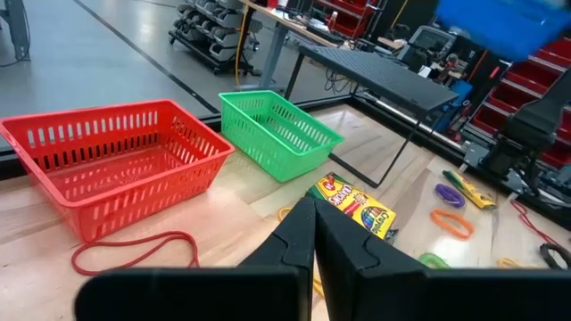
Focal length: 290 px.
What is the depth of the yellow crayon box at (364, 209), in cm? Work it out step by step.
Real span ~ 9.6 cm
Endpoints: (319, 182), (390, 225)
Span in pixels = sqrt((390 - 319)**2 + (225 - 182)**2) = 83 px
Distance from the camera = focal length * real span / span in pixels = 290 * 9.6 / 83 = 33.5 cm
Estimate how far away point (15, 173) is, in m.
0.245
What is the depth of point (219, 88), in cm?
266.0
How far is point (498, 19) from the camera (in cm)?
37.5
